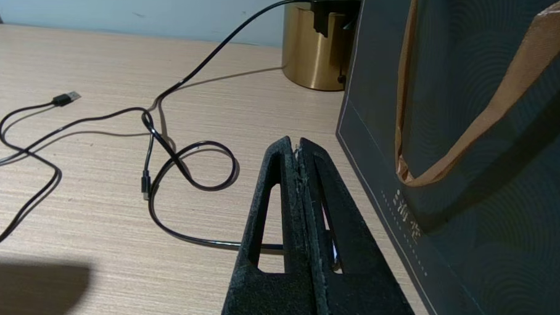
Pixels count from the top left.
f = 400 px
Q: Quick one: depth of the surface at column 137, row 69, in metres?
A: I'd say 0.560 m.
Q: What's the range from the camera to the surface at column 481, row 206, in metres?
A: The camera is 0.250 m from the surface at column 481, row 206.
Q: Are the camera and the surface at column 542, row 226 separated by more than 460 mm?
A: no
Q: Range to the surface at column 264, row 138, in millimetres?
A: The surface at column 264, row 138 sits about 471 mm away.
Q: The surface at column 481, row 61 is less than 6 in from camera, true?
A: no
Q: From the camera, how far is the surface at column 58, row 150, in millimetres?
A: Estimated at 431 mm.
